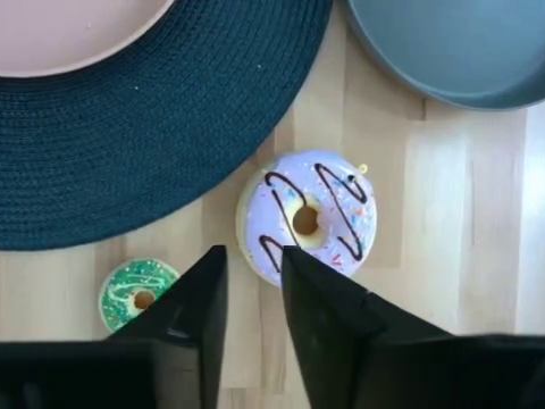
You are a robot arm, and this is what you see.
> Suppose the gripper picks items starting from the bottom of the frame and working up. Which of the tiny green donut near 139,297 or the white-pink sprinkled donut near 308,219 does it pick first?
the tiny green donut
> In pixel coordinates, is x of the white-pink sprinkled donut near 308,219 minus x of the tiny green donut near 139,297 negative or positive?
positive
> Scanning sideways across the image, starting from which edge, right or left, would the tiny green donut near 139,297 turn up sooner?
left
